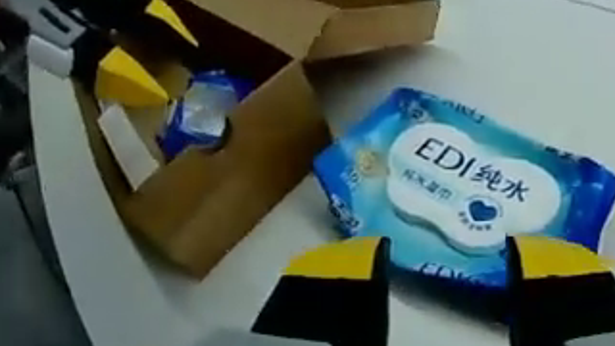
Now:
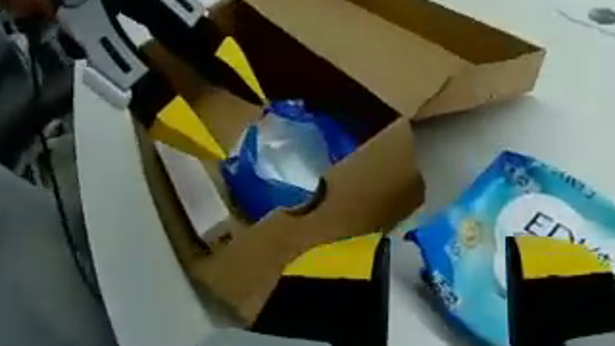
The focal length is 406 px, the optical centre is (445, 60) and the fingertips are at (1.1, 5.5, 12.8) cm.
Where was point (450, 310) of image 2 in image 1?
[352, 233]
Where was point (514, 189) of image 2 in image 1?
[408, 121]
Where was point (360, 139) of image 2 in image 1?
[259, 83]
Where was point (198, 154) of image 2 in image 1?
[133, 106]
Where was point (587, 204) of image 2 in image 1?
[477, 128]
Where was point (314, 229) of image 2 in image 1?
[226, 167]
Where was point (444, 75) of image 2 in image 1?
[324, 19]
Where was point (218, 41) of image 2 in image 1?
[146, 2]
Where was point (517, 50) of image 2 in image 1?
out of view
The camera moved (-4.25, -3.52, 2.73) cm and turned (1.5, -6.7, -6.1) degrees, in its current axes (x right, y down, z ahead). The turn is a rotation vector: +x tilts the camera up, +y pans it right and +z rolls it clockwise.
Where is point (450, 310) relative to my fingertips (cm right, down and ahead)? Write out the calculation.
Same point in image 1: (352, 233)
Lens distortion: too large to triangulate
Estimated depth ~ 19.0 cm
Right of the camera ~ 0.3 cm
Down from the camera ~ 13.6 cm
From the fingertips = (right, down, depth) - fingertips = (0.3, 13.6, 19.0) - (1.1, 5.5, 12.8) = (-0.8, 8.1, 6.2) cm
Would closing now pinch that exact spot? no
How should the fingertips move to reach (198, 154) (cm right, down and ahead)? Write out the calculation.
Same point in image 1: (133, 106)
Lens distortion: too large to triangulate
Estimated depth ~ 20.2 cm
Right of the camera ~ -14.5 cm
Down from the camera ~ 5.5 cm
From the fingertips = (right, down, depth) - fingertips = (-14.5, 5.5, 20.2) - (1.1, 5.5, 12.8) = (-15.6, 0.0, 7.4) cm
Would closing now pinch that exact spot? no
